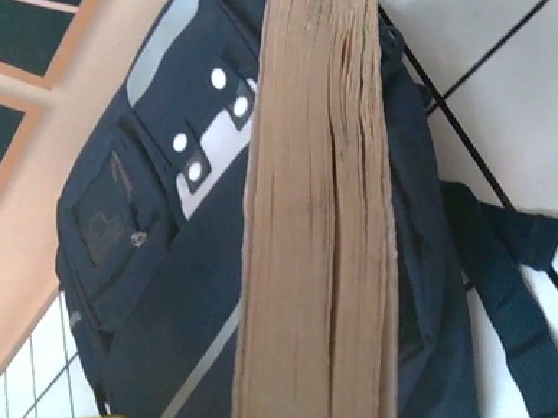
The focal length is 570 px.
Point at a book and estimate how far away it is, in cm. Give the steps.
Pixel: (315, 375)
Endpoints: (244, 262), (395, 265)
Size in the image = sqrt((395 - 244)^2 + (265 - 262)^2) = 151 px
Actual size: about 1.6 cm
Distance = focal length * actual size / size in the image = 570 * 1.6 / 151 = 6.0 cm
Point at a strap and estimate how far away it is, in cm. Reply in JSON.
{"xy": [498, 238], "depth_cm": 27.7}
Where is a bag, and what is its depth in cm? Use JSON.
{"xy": [152, 198], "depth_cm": 43.1}
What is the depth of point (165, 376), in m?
0.37
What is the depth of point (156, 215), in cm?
42.5
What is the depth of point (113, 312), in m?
0.45
